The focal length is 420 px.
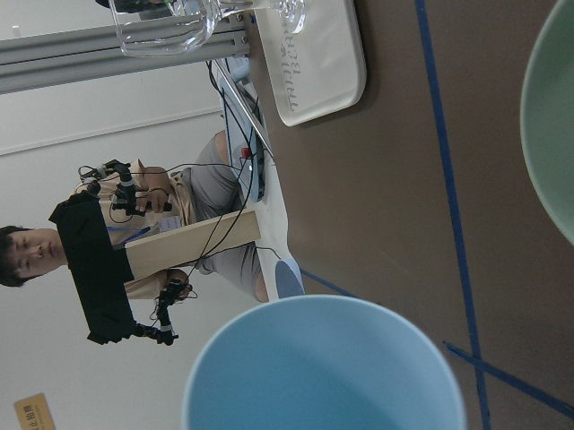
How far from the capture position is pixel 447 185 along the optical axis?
1.089 ft

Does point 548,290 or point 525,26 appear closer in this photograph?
point 525,26

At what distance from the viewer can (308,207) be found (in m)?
0.61

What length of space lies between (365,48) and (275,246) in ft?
2.78

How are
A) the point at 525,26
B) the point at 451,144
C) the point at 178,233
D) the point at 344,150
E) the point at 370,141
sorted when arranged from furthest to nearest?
the point at 178,233 → the point at 344,150 → the point at 370,141 → the point at 451,144 → the point at 525,26

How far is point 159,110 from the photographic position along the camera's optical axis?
2434 mm

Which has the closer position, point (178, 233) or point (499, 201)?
point (499, 201)

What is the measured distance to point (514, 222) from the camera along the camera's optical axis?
0.929ft

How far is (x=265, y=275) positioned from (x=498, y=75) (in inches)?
45.96

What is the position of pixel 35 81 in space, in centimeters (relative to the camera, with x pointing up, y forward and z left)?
(18.0, 54.8, 33.2)

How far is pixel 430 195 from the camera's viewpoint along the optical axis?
1.163 ft

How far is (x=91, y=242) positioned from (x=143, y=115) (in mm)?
1451

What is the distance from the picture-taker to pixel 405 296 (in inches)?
17.12

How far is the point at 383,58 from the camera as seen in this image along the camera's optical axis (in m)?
0.36

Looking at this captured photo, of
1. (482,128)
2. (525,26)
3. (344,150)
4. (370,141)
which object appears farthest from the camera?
(344,150)

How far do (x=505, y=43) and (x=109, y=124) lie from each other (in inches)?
95.31

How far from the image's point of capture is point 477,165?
0.30 m

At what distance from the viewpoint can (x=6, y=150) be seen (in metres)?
2.18

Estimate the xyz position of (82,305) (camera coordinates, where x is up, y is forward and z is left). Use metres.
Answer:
(-0.242, 1.149, 0.566)

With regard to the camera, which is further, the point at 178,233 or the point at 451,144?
the point at 178,233

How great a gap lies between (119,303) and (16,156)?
1.50 m

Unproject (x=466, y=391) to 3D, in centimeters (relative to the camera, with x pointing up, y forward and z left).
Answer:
(-16.0, 38.3, -16.5)

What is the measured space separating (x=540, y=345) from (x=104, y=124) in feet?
8.05
